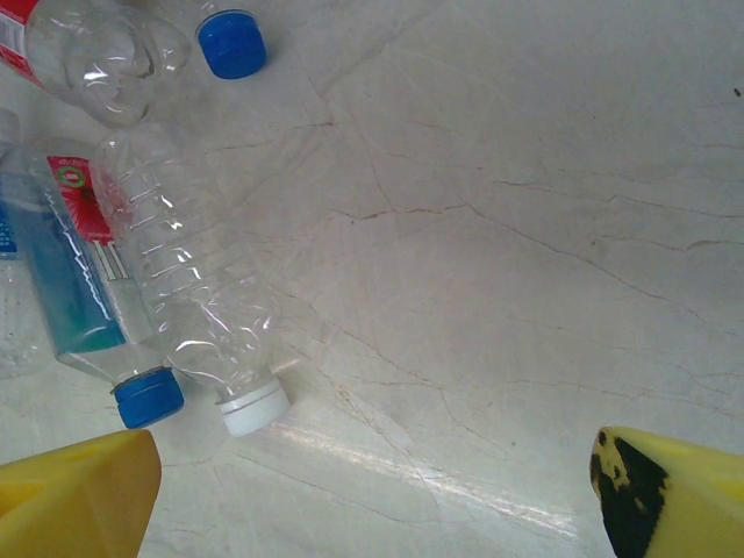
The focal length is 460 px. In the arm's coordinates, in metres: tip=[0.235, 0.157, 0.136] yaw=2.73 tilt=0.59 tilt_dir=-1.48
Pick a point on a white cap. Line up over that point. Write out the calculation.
White cap: at (259, 407)
Going straight down, the gripper lands at: (457, 369)
Offset right in the picture ≈ -0.090 m
Offset up in the picture ≈ -0.017 m
Picture right, in the arm's axes = (cos(yaw), sin(yaw)) = (cos(2.73), sin(2.73)) = (-0.916, 0.400)
Picture up, in the arm's axes = (-sin(yaw), cos(yaw)) = (-0.400, -0.916)
Move = offset right × picture right + offset up × picture up = -0.090 × (-0.916, 0.400) + (-0.017) × (-0.400, -0.916) = (0.089, -0.020) m
Goal = tip + move = (0.235, 0.157) + (0.089, -0.020) = (0.324, 0.137) m
Distance to move = √(0.089² + (-0.020)²) = 0.091 m
Lined up before the move (within 0.02 m)? 0.091 ≥ 0.02, so no
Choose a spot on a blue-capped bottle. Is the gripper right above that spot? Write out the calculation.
Blue-capped bottle: at (99, 330)
Going straight down, the gripper lands at: (457, 369)
Offset right in the picture ≈ -0.167 m
Offset up in the picture ≈ 0.020 m
Picture right, in the arm's axes = (cos(yaw), sin(yaw)) = (cos(2.73), sin(2.73)) = (-0.916, 0.400)
Picture up, in the arm's axes = (-sin(yaw), cos(yaw)) = (-0.400, -0.916)
Move = offset right × picture right + offset up × picture up = -0.167 × (-0.916, 0.400) + 0.020 × (-0.400, -0.916) = (0.145, -0.085) m
Goal = tip + move = (0.235, 0.157) + (0.145, -0.085) = (0.380, 0.072) m
Distance to move = √(0.145² + (-0.085)²) = 0.168 m
Lined up (within 0.02 m)? 0.168 ≥ 0.02, so no
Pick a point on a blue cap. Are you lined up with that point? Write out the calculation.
Blue cap: at (230, 40)
Going straight down, the gripper lands at: (457, 369)
Offset right in the picture ≈ -0.099 m
Offset up in the picture ≈ 0.159 m
Picture right, in the arm's axes = (cos(yaw), sin(yaw)) = (cos(2.73), sin(2.73)) = (-0.916, 0.400)
Picture up, in the arm's axes = (-sin(yaw), cos(yaw)) = (-0.400, -0.916)
Move = offset right × picture right + offset up × picture up = -0.099 × (-0.916, 0.400) + 0.159 × (-0.400, -0.916) = (0.027, -0.185) m
Goal = tip + move = (0.235, 0.157) + (0.027, -0.185) = (0.262, -0.028) m
Distance to move = √(0.027² + (-0.185)²) = 0.187 m
Lined up (within 0.02 m)? 0.187 ≥ 0.02, so no
